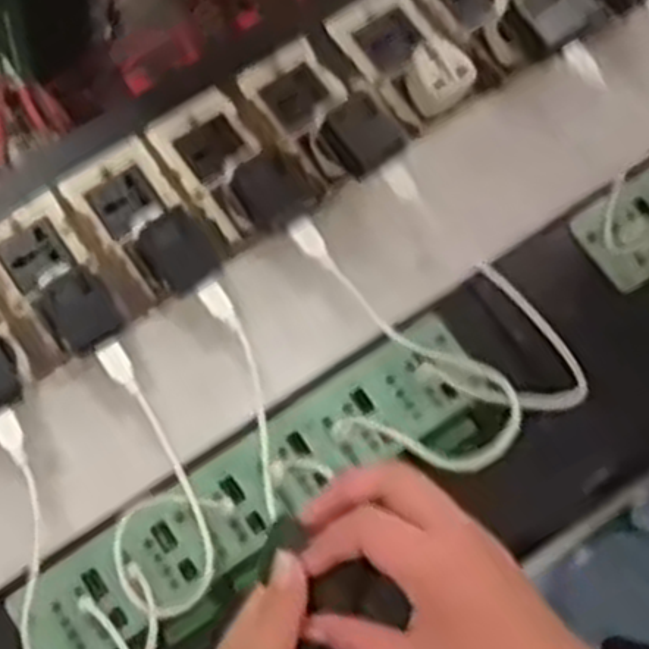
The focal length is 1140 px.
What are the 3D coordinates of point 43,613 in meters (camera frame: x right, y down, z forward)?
(-0.165, 0.170, 0.662)

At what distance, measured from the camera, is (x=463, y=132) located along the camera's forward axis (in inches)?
31.52

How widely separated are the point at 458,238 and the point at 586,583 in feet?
1.687

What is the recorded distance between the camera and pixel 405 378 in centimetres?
73.2

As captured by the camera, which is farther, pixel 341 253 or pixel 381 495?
pixel 341 253

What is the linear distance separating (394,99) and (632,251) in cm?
18.5

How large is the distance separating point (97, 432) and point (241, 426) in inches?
3.41

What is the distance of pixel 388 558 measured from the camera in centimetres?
48.4

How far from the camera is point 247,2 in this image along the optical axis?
86.7cm

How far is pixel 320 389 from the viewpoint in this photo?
2.393 feet

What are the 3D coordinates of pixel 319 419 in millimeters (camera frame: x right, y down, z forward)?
(-4, 59, 721)

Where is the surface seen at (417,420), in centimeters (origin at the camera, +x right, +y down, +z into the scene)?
(5.7, 6.0, 72.8)

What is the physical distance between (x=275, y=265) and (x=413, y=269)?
9.3cm

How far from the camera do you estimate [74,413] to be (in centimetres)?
68.0

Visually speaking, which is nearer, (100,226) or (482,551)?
(482,551)

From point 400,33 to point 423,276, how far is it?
0.173 m

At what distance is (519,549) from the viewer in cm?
92.5

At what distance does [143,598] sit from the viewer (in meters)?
0.632

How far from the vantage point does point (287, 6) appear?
0.860 m

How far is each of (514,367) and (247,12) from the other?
1.123 feet
